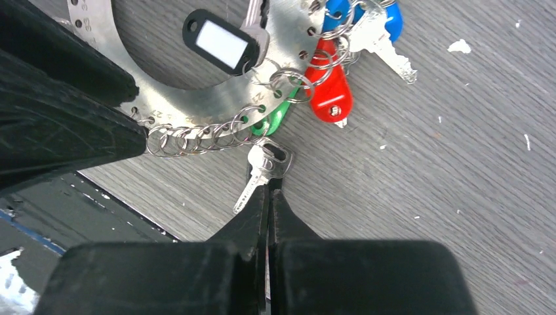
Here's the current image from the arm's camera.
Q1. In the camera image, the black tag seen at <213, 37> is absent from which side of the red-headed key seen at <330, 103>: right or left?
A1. right

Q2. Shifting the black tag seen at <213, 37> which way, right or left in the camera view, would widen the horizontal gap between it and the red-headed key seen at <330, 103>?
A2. left

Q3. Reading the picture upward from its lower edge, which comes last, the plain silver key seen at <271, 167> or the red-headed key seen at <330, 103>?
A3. the red-headed key

